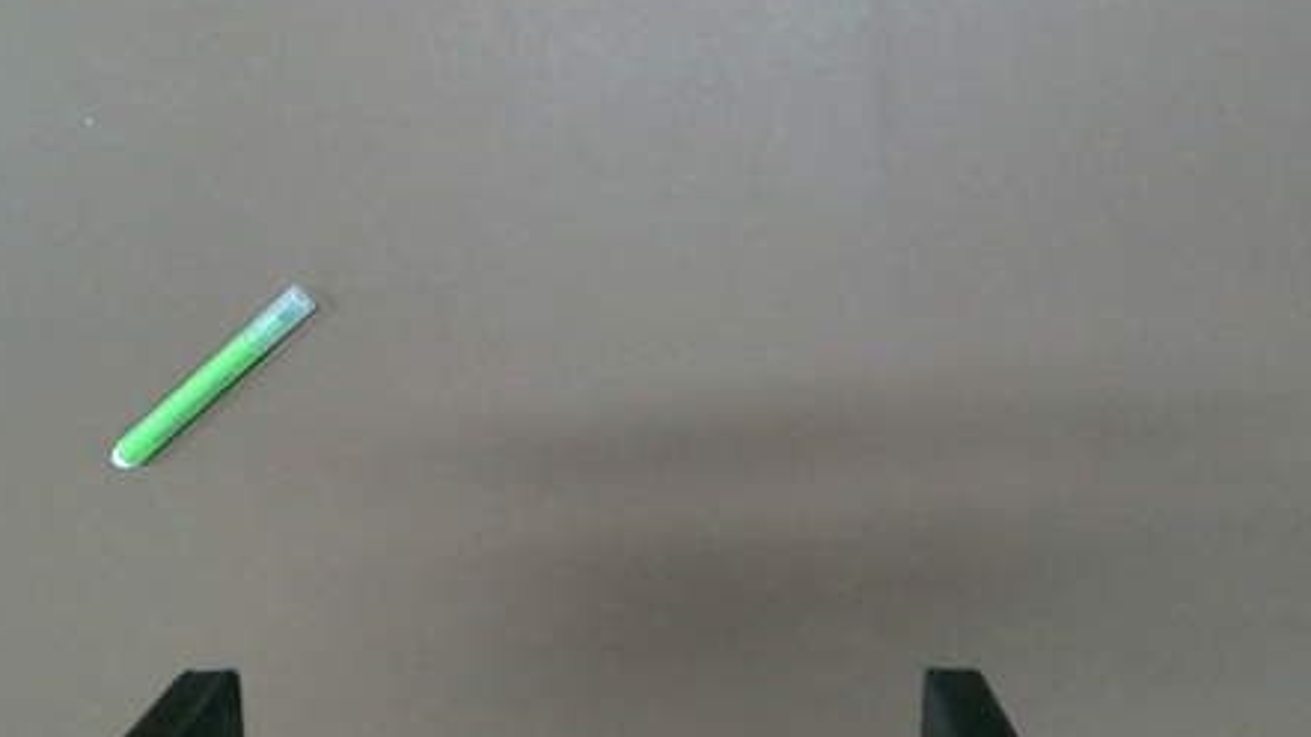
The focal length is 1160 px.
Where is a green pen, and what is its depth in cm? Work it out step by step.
Position in the image: (212, 381)
Edges: (116, 467), (308, 294)
Span in the image = √((308 - 116)² + (467 - 294)²) = 258 px
Actual span ≈ 13.6 cm
Depth = focal length · actual span / span in the image = 1160 · 13.6 / 258 = 61.1 cm
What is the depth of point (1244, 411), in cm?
53.2
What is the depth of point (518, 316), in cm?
56.2
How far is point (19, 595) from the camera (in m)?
0.604
